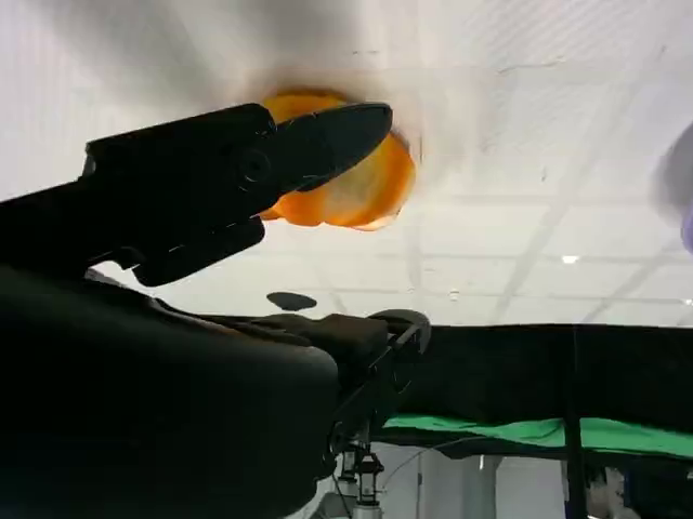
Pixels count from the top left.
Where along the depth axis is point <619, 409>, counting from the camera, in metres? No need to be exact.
0.69 metres, roughly.
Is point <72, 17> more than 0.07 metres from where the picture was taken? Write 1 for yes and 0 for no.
1
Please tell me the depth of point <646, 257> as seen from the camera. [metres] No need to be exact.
It's 0.30 metres away.
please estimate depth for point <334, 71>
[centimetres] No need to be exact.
Roughly 18 centimetres.
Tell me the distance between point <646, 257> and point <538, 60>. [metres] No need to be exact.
They're about 0.21 metres apart.
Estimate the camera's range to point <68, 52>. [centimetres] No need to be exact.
The camera is 19 centimetres from point <68, 52>.
